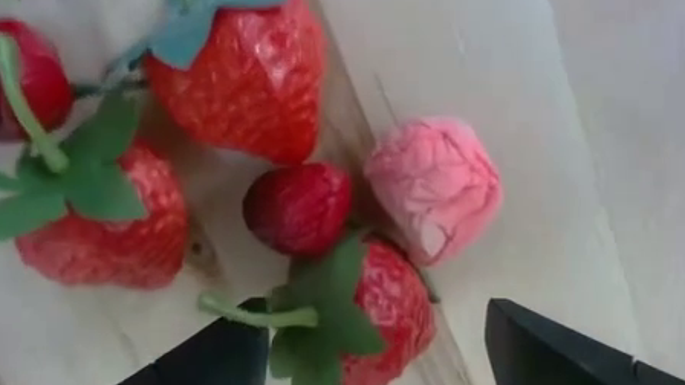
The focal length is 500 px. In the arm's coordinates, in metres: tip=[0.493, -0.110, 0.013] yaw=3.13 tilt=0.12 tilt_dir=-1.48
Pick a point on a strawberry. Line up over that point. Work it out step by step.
Strawberry: pixel (369, 313)
Spot straight below the gripper: (394, 321)
Gap right in the picture: about -0.006 m
Gap up in the picture: about 0.007 m
Picture right, in the arm's axes = (cos(yaw), sin(yaw)) = (cos(3.13), sin(3.13)) = (-1.000, 0.012)
Picture up, in the arm's axes = (-sin(yaw), cos(yaw)) = (-0.012, -1.000)
Move = gap right * picture right + gap up * picture up = -0.006 * (-1.000, 0.012) + 0.007 * (-0.012, -1.000) = (0.006, -0.007) m
New position = tip + move = (0.493, -0.110) + (0.006, -0.007) = (0.499, -0.117) m
Distance to move = sqrt(0.006^2 + (-0.007)^2) = 0.009 m
Already lined up (within 0.02 m)? 0.009 < 0.02, so yes
